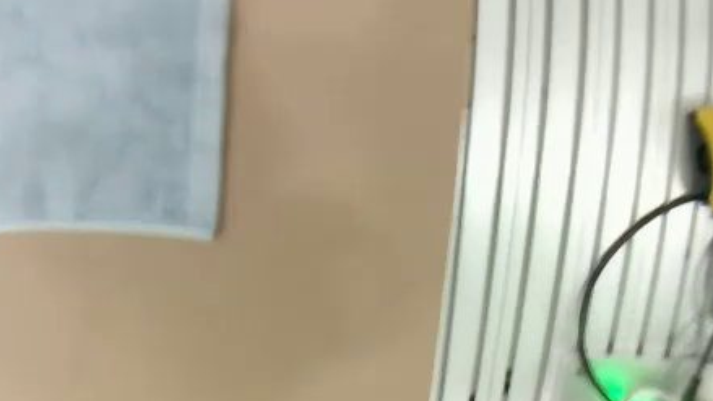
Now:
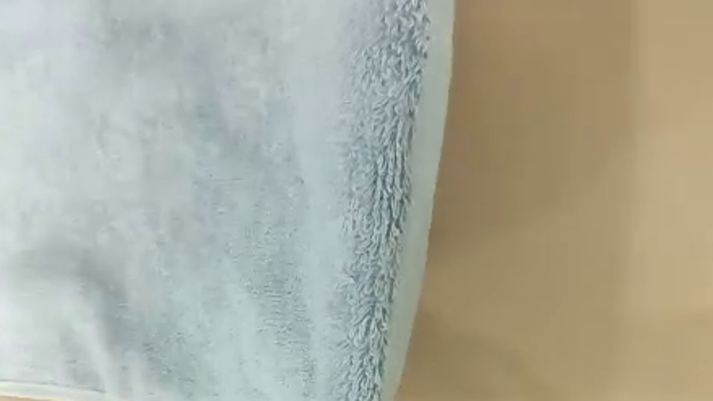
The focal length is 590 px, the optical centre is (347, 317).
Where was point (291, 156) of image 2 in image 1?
[81, 75]
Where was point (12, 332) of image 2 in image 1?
out of view
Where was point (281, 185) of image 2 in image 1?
[75, 92]
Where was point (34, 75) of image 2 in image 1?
out of view
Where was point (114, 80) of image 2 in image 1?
out of view
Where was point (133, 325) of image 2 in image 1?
out of view
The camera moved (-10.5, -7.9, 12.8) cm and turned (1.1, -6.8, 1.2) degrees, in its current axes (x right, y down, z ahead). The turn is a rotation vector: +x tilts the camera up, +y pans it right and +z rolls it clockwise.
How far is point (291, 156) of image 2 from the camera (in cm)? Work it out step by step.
In image 1: (81, 75)
Lens distortion: too large to triangulate
Depth ≈ 20.0 cm
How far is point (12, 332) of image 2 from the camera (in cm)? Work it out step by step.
In image 1: out of view, so can't triangulate
Depth ≈ 25.1 cm
